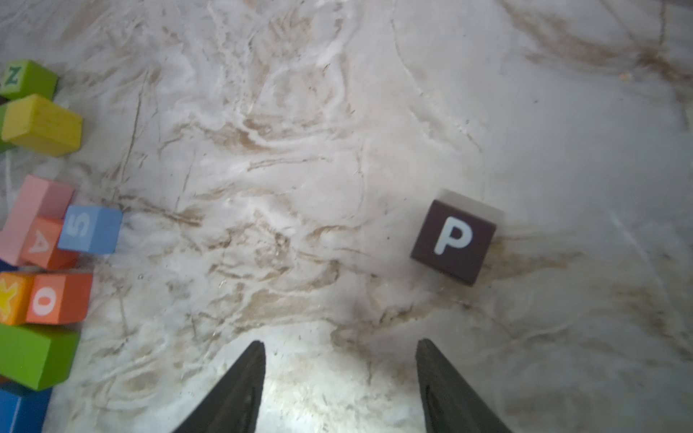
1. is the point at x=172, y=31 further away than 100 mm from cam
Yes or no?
Yes.
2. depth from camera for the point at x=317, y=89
Seen from the camera, the point at x=317, y=89 lies at a depth of 162 mm.
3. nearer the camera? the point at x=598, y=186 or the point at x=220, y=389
Of the point at x=598, y=186 and the point at x=220, y=389, the camera is closer to the point at x=220, y=389.
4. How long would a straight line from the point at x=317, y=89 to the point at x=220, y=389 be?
The point at x=220, y=389 lies at a distance from the point at x=317, y=89 of about 156 mm.
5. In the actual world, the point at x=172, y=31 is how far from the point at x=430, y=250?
The 3D distance between the point at x=172, y=31 and the point at x=430, y=250 comes to 257 mm.
